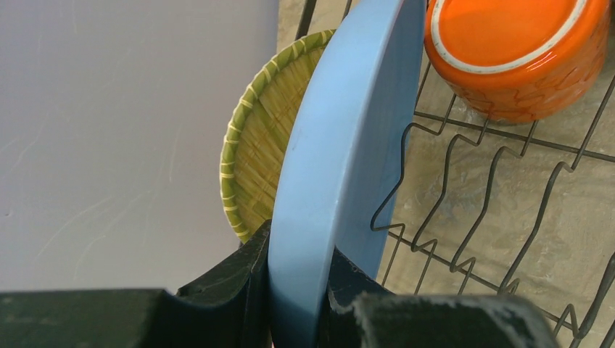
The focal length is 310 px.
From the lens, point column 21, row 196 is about 25.1 centimeters away.
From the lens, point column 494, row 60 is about 16.0 centimeters away.
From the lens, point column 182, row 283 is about 35.7 centimeters away.
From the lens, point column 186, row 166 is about 35.4 centimeters away.
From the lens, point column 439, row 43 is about 17.7 centimeters away.
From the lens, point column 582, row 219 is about 21.8 centimeters away.
